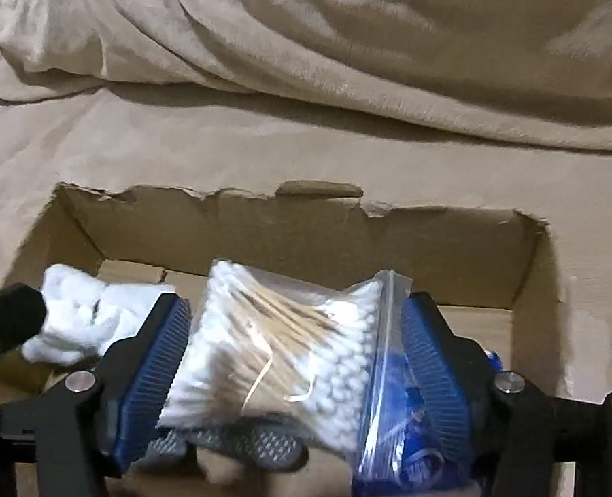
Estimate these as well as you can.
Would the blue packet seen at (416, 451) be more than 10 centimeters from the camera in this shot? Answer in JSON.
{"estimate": true}
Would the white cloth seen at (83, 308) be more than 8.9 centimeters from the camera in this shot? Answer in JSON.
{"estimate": true}
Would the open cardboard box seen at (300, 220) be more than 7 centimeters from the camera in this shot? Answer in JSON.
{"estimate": true}
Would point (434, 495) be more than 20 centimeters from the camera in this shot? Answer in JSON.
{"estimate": false}
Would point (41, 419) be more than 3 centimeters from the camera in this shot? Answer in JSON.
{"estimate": true}
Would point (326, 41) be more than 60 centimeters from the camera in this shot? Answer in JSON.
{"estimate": false}
